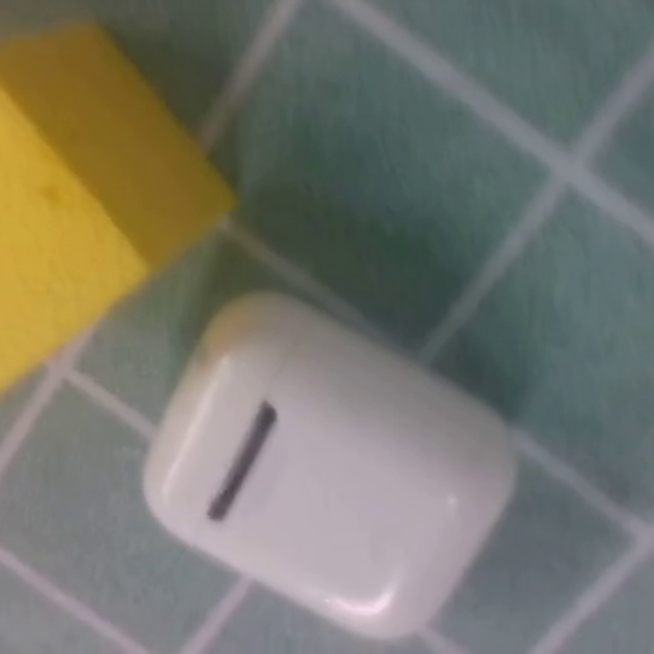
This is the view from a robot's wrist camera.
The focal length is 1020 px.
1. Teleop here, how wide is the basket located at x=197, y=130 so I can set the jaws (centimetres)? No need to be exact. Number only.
no basket visible
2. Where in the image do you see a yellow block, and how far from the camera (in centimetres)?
x=38, y=200, 16 centimeters
